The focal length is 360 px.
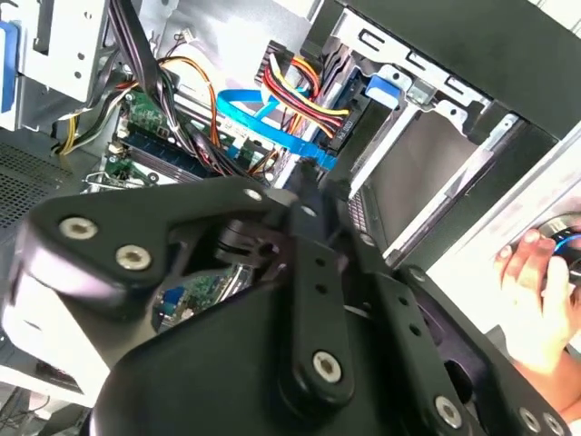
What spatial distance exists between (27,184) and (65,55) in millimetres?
187

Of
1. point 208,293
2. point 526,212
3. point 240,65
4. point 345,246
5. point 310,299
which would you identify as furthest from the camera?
point 208,293

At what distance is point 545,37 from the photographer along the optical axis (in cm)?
14.9

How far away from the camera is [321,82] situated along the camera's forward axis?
24.7 cm

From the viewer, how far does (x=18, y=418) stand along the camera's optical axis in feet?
7.304

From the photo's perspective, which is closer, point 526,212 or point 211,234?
point 211,234

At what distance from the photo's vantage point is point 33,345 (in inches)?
3.03

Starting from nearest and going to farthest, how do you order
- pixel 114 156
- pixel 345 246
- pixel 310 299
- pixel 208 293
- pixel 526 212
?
pixel 310 299 < pixel 345 246 < pixel 114 156 < pixel 526 212 < pixel 208 293

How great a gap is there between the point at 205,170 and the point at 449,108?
236 mm

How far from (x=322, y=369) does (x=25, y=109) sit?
0.749 ft

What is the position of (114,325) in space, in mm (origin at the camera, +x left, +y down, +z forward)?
(33, 21, 68)

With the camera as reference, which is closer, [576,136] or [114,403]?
[114,403]

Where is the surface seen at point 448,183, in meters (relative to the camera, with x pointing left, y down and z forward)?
(-0.087, -0.018, 0.195)

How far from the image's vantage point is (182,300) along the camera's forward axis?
1.540ft

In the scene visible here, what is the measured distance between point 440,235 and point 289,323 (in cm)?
16.0

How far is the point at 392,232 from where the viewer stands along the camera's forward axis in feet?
0.904

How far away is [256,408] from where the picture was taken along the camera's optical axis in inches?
2.30

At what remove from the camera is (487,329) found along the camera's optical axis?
49.7cm

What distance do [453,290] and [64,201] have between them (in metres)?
0.477

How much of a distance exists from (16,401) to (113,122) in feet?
8.519

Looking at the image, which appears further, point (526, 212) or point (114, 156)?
point (526, 212)

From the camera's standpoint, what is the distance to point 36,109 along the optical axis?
0.701 ft

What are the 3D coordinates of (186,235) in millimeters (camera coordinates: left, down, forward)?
(26, 5, 92)
